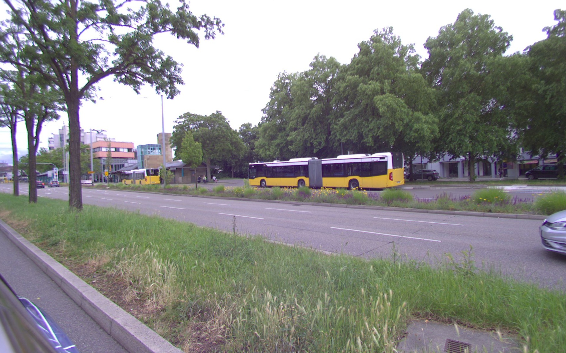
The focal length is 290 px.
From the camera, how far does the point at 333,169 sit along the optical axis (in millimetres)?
29479

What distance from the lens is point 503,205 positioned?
1107 centimetres

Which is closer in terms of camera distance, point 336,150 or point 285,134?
point 336,150

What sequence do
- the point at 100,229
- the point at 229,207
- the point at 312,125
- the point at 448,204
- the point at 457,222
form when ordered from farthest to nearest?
the point at 312,125, the point at 229,207, the point at 448,204, the point at 457,222, the point at 100,229

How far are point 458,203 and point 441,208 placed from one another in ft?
4.70

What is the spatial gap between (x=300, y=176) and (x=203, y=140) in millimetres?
28036

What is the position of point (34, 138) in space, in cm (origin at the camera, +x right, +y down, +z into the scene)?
(-1417, -209, 1704)

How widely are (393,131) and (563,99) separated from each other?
12.6 meters

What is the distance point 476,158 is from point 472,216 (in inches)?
801

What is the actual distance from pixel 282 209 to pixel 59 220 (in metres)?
8.90

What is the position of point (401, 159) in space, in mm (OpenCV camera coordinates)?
(10054, -1289, 24118)

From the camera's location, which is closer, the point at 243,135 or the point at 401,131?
the point at 401,131

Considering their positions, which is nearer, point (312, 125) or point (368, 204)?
point (368, 204)

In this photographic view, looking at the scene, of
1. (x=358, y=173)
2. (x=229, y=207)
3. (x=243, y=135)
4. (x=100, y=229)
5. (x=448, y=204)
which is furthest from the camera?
(x=243, y=135)

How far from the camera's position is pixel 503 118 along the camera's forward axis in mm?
25473

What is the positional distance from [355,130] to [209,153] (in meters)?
29.9

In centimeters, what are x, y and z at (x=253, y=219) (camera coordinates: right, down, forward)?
(-95, 158, 1098)

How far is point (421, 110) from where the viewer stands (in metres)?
25.5

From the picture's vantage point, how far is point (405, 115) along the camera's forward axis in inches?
968

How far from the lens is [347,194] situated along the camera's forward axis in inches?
620

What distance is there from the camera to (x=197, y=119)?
50163 mm

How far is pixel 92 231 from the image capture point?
647 cm

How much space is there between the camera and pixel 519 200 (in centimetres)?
1119
